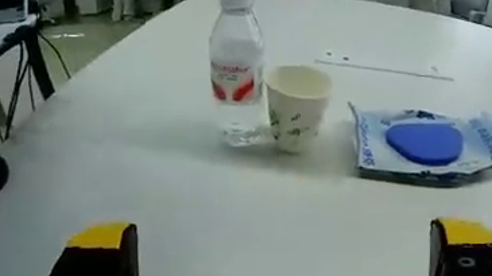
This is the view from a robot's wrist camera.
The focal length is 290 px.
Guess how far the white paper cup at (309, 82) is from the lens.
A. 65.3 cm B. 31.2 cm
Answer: B. 31.2 cm
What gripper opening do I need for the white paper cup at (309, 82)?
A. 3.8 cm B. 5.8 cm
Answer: B. 5.8 cm
